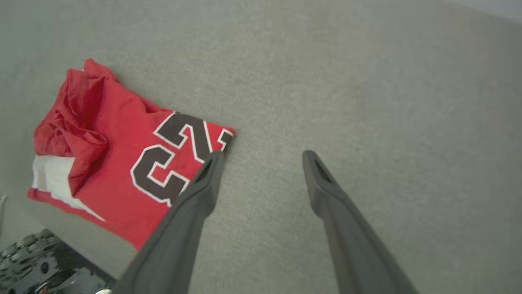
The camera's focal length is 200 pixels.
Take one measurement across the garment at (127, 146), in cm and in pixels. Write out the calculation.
Physical size ≈ 14.8 cm
Endpoints: (91, 221), (150, 101)
Apparent size = sqrt((150 - 91)^2 + (221 - 101)^2) = 134 px
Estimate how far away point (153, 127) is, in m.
0.200
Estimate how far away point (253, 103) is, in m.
0.230
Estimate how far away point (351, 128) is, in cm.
21.3
